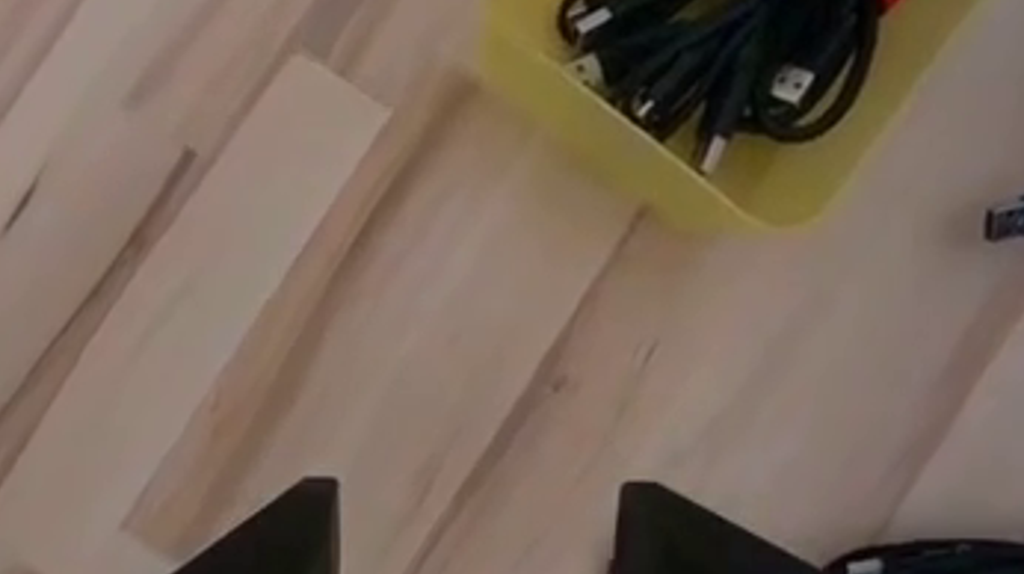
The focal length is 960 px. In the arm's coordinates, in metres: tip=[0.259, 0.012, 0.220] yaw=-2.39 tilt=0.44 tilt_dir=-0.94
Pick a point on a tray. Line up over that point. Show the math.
Tray: at (750, 164)
Where the gripper would land: (397, 476)
Gap right in the image ≈ 0.128 m
Gap up in the image ≈ 0.114 m
Image right, in the arm's axes = (cos(yaw), sin(yaw)) = (cos(-2.39), sin(-2.39)) = (-0.731, -0.683)
Image up, in the arm's axes = (-sin(yaw), cos(yaw)) = (0.683, -0.731)
Move = gap right × image right + gap up × image up = 0.128 × (-0.731, -0.683) + 0.114 × (0.683, -0.731) = (-0.016, -0.171) m
Target = tip + move = (0.259, 0.012) + (-0.016, -0.171) = (0.243, -0.159) m
Length of the move = √((-0.016)² + (-0.171)²) = 0.172 m
Already lined up (within 0.02 m)? 0.172 ≥ 0.02, so no
